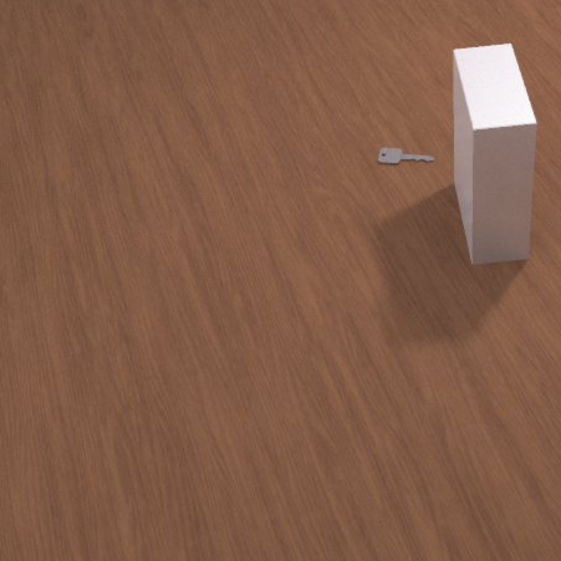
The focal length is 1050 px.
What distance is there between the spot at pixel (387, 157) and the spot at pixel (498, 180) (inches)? Around 8 inches.
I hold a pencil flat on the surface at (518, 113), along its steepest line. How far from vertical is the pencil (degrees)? Around 90 degrees.
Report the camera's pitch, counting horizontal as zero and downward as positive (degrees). Around 46 degrees.
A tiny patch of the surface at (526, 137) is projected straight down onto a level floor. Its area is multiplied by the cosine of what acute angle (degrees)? Around 90 degrees.
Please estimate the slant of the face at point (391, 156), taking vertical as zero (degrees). Around 89 degrees.
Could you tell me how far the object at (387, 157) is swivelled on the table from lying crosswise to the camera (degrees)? Around 15 degrees.
